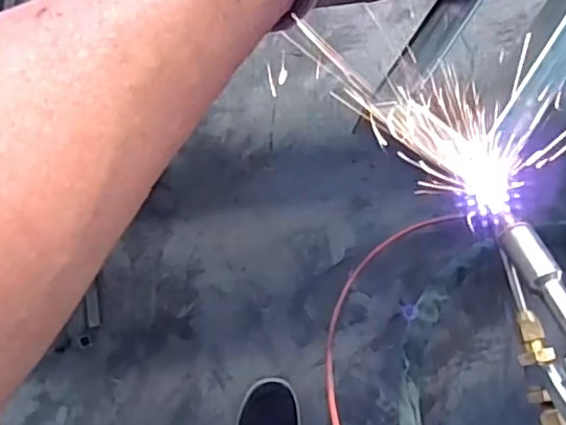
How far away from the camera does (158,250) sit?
118.2 centimetres

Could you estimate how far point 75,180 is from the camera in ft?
0.622

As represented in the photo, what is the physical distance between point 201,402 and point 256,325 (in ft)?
0.546

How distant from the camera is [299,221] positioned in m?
1.195

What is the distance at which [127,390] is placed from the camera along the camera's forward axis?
46.99 inches

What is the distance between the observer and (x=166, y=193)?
3.870ft

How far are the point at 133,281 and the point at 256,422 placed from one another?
0.323 m

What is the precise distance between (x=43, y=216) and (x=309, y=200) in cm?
101.9

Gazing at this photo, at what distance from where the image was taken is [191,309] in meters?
1.186

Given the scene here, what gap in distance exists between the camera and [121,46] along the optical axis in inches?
8.19

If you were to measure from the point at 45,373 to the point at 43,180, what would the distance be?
1121 millimetres

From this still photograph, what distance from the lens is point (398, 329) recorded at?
1171mm

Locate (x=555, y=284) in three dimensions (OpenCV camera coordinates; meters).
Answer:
(0.122, 0.032, 0.286)

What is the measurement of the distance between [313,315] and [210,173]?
307 millimetres

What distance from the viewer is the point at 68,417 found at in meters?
1.206

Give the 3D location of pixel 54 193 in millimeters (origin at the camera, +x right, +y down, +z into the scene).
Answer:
(-60, -5, 184)

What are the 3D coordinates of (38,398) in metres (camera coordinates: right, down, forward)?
(-0.417, 0.319, 1.206)
